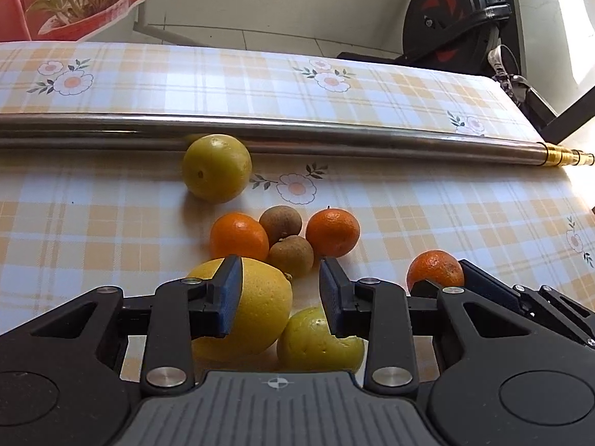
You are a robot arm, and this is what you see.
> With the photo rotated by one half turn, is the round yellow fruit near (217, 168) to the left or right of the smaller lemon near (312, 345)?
Right.
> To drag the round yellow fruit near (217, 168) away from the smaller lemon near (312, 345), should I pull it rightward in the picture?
No.
